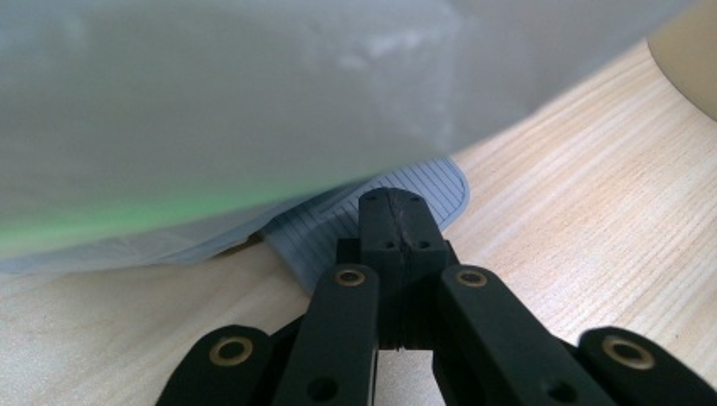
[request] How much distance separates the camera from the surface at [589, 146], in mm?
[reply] approx. 172 millimetres
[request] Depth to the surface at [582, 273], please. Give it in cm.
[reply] approx. 13.5 centimetres
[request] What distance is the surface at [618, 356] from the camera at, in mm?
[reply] approx. 53 millimetres
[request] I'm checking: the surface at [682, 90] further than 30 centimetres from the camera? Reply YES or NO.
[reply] NO
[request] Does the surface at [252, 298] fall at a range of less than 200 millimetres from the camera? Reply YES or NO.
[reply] YES
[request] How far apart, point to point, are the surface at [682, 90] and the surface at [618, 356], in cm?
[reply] approx. 22.7 centimetres
